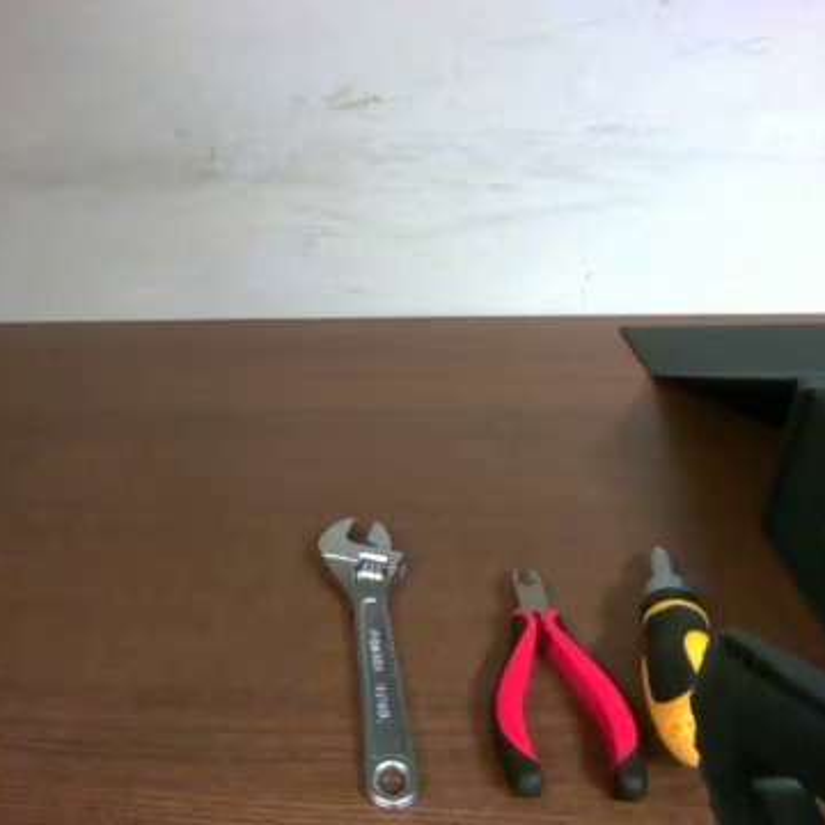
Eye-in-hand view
Do we move right or left to line up with the yellow screwdriver?
To line up with the yellow screwdriver, the gripper must shift right.
How far must you still advance to be level with the silver wrench, in centimeters?
The approach depth from the fingertips to the silver wrench is about 21.1 cm.
Is the gripper currently to the right of the silver wrench, so that it must move left?
No
